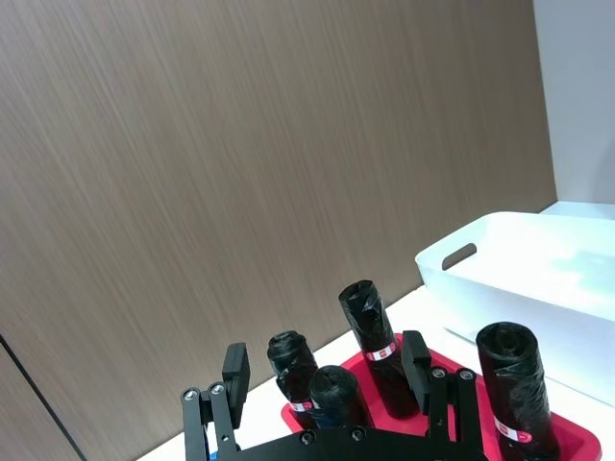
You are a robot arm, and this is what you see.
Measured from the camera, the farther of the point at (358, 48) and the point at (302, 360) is the point at (358, 48).
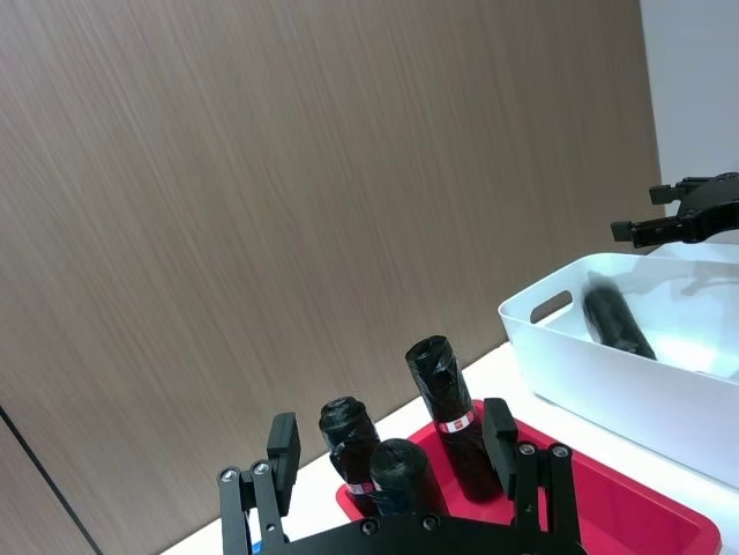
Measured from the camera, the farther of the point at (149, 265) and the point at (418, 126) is the point at (418, 126).
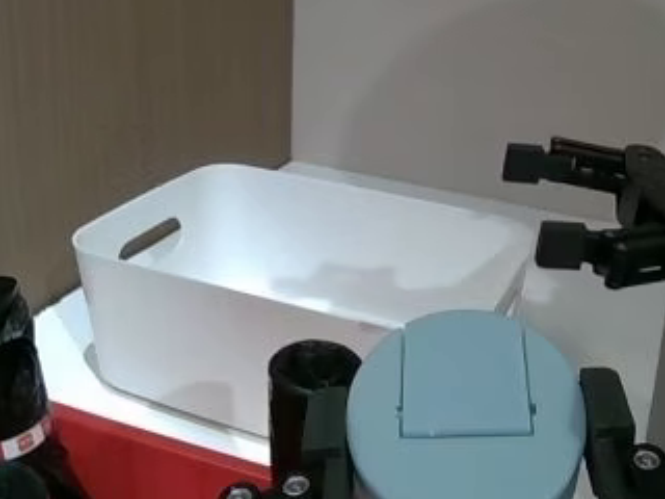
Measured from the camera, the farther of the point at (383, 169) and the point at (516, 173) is the point at (383, 169).
